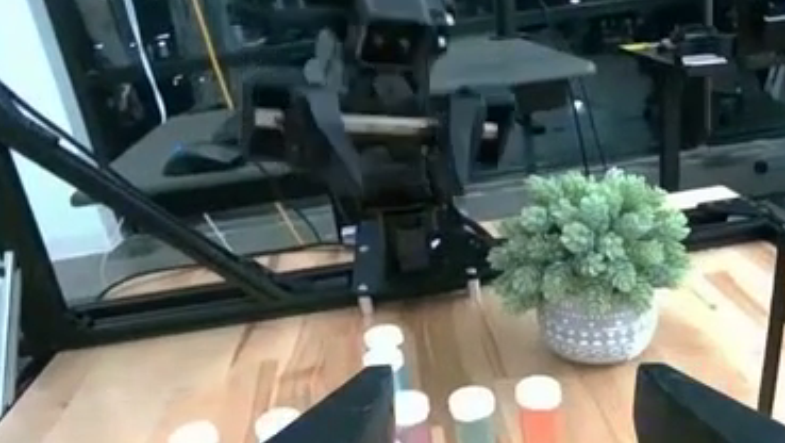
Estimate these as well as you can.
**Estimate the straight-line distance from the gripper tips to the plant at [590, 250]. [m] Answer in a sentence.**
From the fingertips, the distance to the plant at [590, 250] comes to 0.381 m.

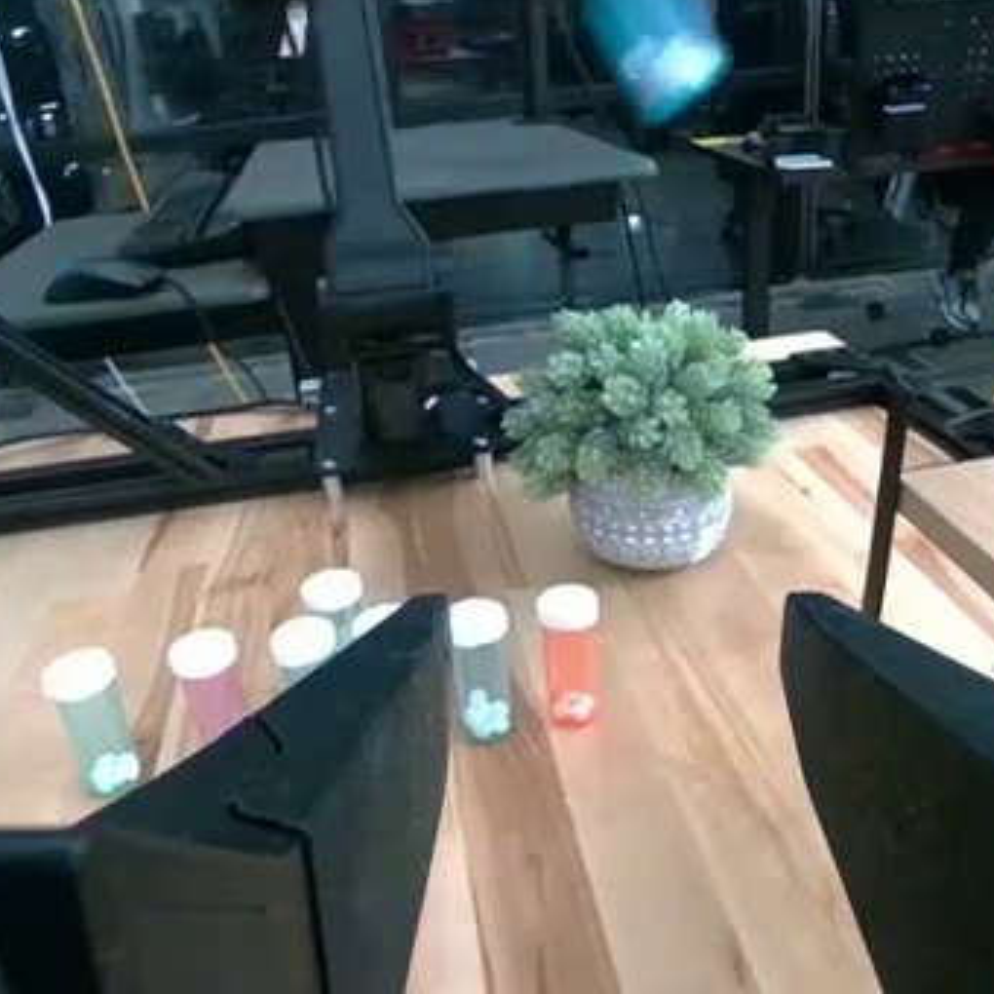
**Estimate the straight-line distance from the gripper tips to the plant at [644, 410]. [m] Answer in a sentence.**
From the fingertips, the distance to the plant at [644, 410] comes to 0.378 m.

